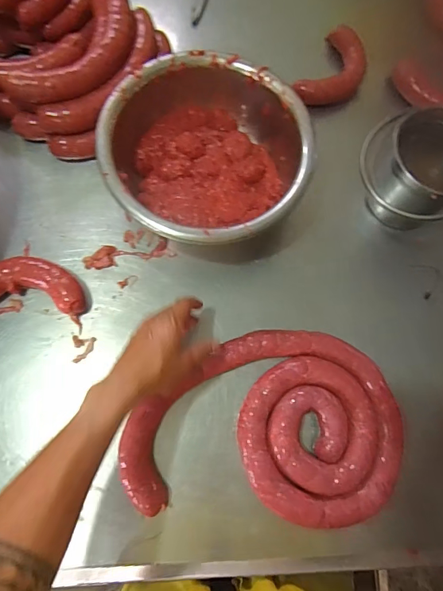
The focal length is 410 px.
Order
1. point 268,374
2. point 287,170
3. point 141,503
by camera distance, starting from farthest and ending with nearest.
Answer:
point 287,170 > point 268,374 > point 141,503

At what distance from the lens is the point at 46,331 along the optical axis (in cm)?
56.9

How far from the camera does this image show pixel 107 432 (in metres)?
0.37

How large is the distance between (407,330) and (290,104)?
38.8 centimetres

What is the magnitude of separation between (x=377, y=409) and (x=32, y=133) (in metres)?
0.65

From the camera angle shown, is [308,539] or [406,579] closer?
[308,539]

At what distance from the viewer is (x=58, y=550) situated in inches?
12.17

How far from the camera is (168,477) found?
1.743 ft

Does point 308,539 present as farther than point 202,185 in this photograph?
Yes

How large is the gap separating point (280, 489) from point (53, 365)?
1.116 feet

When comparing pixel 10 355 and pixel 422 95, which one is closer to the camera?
pixel 10 355

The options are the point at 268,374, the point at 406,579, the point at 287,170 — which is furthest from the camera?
the point at 406,579

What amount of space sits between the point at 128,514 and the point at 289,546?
30.3cm

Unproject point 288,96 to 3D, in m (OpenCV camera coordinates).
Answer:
(0.096, -0.284, 0.581)

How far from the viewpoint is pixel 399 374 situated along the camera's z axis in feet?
2.17

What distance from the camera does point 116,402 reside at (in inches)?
15.31

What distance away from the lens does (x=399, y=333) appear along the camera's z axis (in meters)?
0.66

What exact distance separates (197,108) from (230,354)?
1.279 feet

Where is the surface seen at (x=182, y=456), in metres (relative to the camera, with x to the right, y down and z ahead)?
(-0.052, 0.215, 0.542)

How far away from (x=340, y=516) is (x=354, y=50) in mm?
724

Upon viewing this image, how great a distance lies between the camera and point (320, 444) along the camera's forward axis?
53.3 centimetres

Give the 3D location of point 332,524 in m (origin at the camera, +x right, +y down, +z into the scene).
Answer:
(0.137, 0.283, 0.501)

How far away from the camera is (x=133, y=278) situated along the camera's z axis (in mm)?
601
